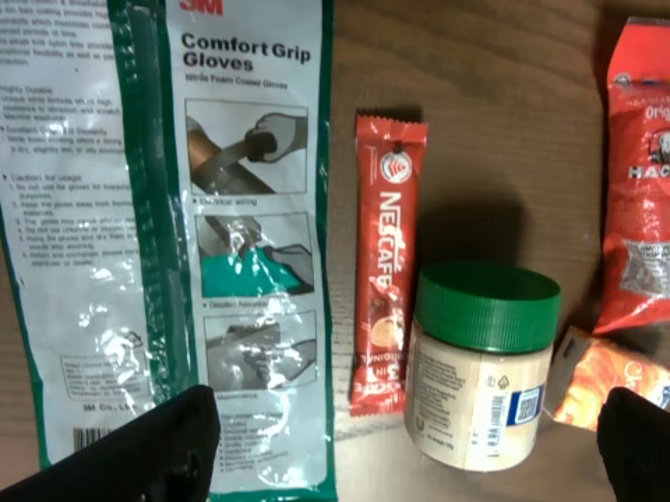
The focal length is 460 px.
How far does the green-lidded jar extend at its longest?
~9.6 cm
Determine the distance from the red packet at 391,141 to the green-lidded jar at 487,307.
~8.8 cm
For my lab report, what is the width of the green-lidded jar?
~6.0 cm
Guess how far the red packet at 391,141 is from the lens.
~21.0 cm
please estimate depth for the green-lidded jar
~18.2 cm
